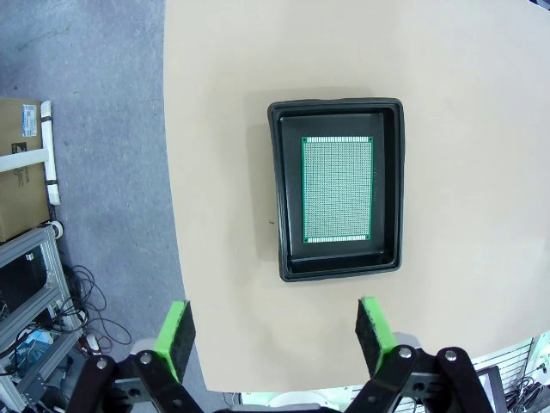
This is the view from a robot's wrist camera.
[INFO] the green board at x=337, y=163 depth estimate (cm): 33.0
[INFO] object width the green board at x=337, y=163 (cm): 8.0
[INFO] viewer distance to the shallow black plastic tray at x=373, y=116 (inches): 12.4
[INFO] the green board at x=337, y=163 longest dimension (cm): 11.8
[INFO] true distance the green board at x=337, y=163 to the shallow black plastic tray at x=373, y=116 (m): 0.065
